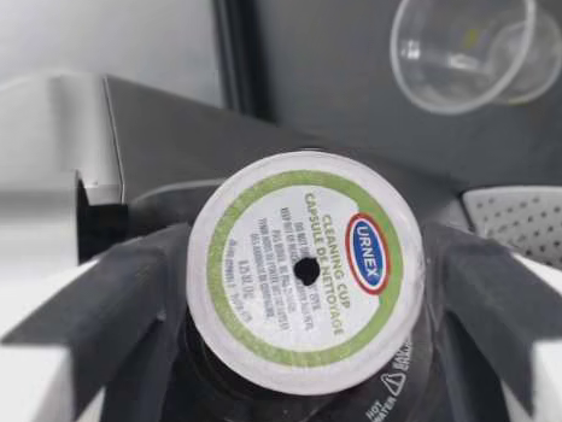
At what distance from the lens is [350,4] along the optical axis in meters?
0.578

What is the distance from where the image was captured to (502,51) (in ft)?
1.572

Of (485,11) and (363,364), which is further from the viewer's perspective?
(485,11)

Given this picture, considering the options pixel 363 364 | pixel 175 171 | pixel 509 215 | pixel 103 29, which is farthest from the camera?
pixel 103 29

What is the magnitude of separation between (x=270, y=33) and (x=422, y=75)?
0.732 ft

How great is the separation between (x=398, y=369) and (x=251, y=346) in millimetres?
106

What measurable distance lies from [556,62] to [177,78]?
14.29 inches

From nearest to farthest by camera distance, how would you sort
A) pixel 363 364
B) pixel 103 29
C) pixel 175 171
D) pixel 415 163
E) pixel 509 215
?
pixel 363 364
pixel 175 171
pixel 509 215
pixel 415 163
pixel 103 29

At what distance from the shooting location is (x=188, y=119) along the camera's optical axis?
0.334 meters

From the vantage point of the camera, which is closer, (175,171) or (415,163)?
(175,171)

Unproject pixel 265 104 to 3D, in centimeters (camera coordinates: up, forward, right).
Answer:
(9.0, 64.9, -1.3)

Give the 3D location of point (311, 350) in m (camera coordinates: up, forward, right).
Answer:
(-0.022, 0.121, 0.005)

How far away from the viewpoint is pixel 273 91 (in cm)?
64.2

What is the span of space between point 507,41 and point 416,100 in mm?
84

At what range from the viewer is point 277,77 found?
2.096 feet

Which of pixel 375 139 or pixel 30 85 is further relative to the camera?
pixel 375 139

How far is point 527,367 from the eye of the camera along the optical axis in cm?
7.1

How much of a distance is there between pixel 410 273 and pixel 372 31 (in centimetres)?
46.2

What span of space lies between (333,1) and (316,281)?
50.1 cm

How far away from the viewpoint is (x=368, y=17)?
0.565 m

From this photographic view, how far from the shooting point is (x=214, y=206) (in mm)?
126

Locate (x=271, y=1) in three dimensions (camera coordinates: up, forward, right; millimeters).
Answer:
(177, 647, -8)

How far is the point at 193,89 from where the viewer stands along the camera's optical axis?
2.326ft
